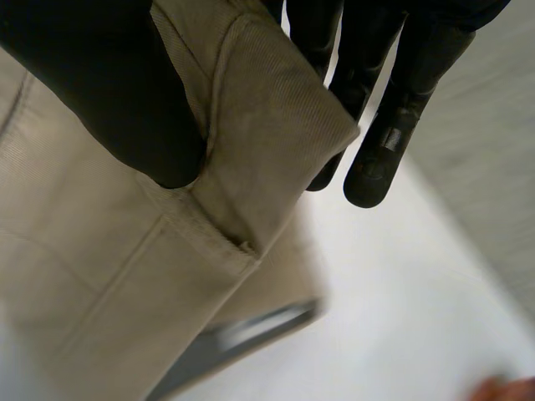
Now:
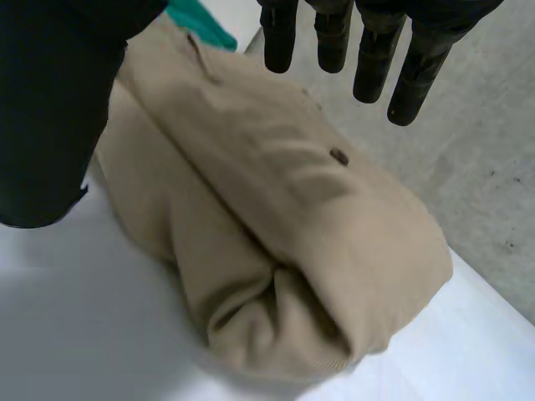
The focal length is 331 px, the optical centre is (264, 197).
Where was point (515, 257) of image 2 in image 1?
[477, 165]
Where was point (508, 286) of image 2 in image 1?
[464, 193]
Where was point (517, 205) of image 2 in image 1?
[492, 110]
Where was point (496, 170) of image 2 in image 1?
[481, 69]
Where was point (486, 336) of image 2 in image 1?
[357, 223]
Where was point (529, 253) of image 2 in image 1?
[491, 161]
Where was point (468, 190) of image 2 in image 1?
[447, 90]
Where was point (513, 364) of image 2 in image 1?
[371, 247]
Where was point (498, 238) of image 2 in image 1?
[466, 144]
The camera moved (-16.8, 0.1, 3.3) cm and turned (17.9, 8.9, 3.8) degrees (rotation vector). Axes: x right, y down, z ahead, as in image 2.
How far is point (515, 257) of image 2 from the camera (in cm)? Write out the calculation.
Match in image 1: (477, 165)
Lens distortion: small
Corrected for the turn = (477, 165) rotated by (-17.9, -8.9, -3.8) degrees = (413, 256)
Parallax in x = 413 - 515 = -102 px
Pixels from centre = 413 - 264 = 149 px
Depth = (focal length * move right - pixels from centre * move ahead) / parallax = (331 * (-16.8) - 149 * 3.3) / (-102) = (-5560.8 - 491.7) / (-102) = -6052.5 / (-102) = 59.3 cm
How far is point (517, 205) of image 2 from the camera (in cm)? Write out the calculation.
Match in image 1: (492, 110)
Lens distortion: small
Corrected for the turn = (492, 110) rotated by (-17.9, -8.9, -3.8) degrees = (414, 207)
Parallax in x = 414 - 517 = -103 px
Pixels from centre = 414 - 264 = 150 px
Depth = (focal length * move right - pixels from centre * move ahead) / parallax = (331 * (-16.8) - 150 * 3.3) / (-103) = (-5560.8 - 495) / (-103) = -6055.8 / (-103) = 58.8 cm
